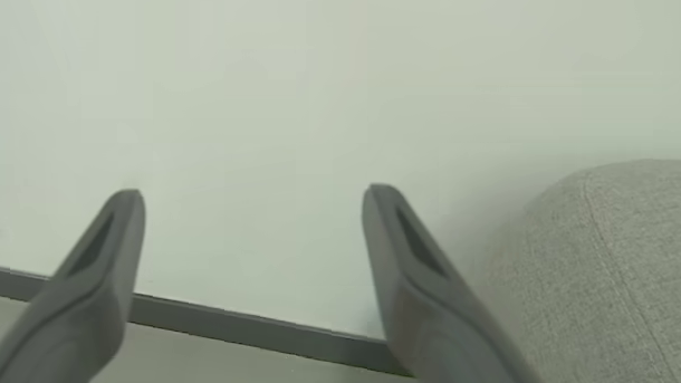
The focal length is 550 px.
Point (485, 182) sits 45.7 cm from the camera.
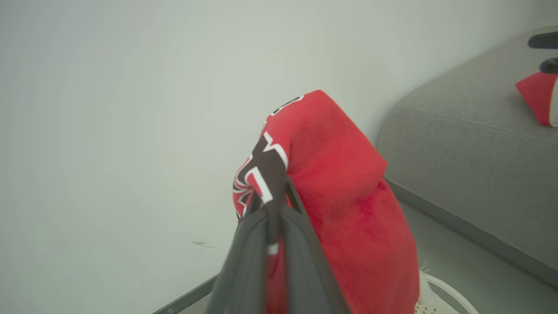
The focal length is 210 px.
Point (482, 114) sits 40.1 cm from the camera.
